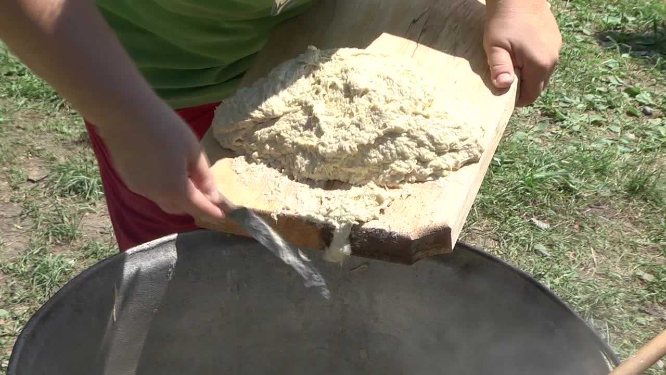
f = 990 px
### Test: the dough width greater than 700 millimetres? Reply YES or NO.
NO.

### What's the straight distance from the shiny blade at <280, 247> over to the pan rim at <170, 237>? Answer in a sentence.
The shiny blade at <280, 247> and the pan rim at <170, 237> are 152 millimetres apart.

